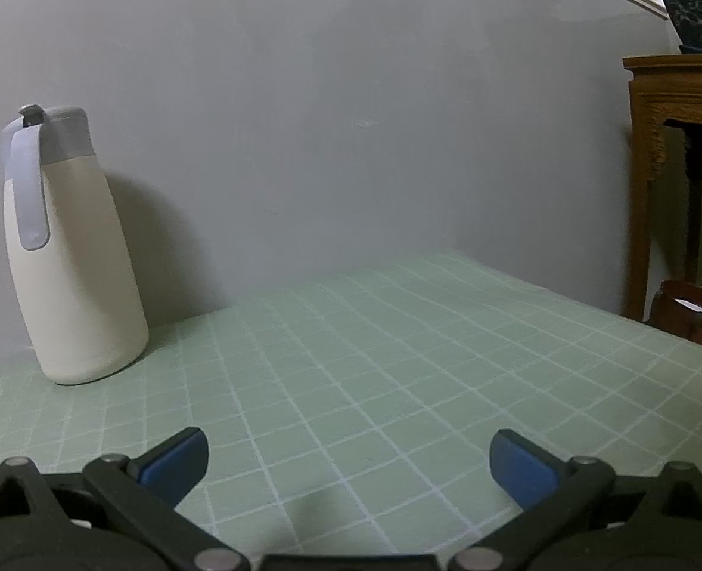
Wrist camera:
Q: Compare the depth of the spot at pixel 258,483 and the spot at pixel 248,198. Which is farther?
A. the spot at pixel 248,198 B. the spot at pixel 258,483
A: A
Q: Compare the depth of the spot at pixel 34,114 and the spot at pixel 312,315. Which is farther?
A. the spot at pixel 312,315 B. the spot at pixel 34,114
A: A
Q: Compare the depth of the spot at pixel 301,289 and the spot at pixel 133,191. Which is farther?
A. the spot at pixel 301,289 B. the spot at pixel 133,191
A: A
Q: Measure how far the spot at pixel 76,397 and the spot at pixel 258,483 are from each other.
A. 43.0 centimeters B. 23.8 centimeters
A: B
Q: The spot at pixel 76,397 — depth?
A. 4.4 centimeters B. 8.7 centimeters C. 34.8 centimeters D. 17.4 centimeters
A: C
